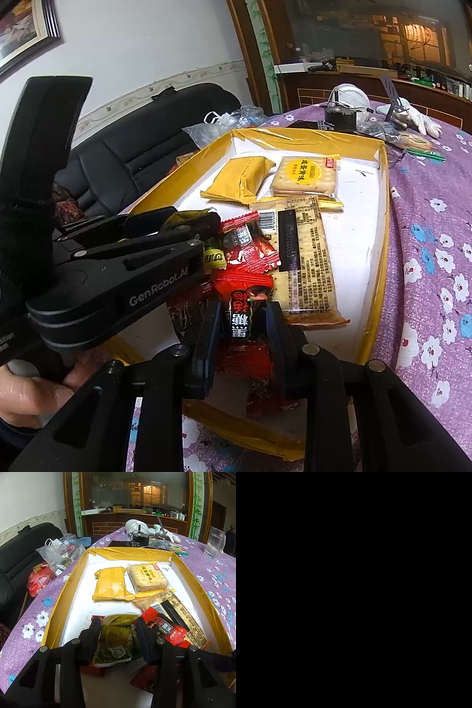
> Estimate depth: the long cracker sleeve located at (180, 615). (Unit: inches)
5.5 inches
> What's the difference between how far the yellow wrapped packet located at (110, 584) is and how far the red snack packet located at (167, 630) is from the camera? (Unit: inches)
2.8 inches
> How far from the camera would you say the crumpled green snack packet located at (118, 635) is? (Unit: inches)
4.2 inches
